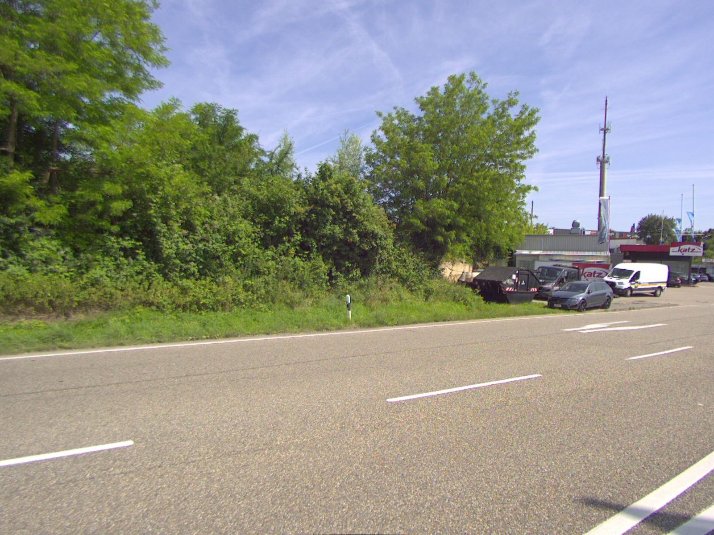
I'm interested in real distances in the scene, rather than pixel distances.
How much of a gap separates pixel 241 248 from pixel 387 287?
6600mm

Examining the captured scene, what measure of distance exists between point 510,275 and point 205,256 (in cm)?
1539

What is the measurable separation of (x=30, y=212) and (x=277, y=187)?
25.2 ft

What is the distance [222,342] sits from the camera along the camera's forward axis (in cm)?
992

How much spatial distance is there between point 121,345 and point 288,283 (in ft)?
24.6

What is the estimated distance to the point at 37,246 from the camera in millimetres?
13039

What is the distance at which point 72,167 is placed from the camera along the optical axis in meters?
14.2

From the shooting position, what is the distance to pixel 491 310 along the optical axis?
728 inches

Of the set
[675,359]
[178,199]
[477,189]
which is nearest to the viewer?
[675,359]

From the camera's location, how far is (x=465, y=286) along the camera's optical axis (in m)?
21.1

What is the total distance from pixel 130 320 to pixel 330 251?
860 cm

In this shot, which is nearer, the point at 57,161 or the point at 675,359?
the point at 675,359

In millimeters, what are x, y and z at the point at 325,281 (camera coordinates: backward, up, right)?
(-18485, -551, -1350)

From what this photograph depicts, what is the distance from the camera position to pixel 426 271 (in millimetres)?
21898

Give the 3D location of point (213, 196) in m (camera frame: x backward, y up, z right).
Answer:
(-18.62, 2.88, -6.08)

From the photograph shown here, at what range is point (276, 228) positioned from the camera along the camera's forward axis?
17111 millimetres

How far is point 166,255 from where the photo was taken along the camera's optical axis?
14672 mm

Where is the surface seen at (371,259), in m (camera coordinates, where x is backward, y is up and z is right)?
(-20.49, 0.35, 0.69)

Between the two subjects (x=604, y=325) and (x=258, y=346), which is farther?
(x=604, y=325)

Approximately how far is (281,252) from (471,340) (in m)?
9.13

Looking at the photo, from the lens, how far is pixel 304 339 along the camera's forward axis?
34.3 feet

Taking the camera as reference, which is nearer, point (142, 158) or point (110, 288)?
point (110, 288)

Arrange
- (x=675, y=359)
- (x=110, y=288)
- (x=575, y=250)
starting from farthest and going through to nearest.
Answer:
(x=575, y=250) > (x=110, y=288) > (x=675, y=359)
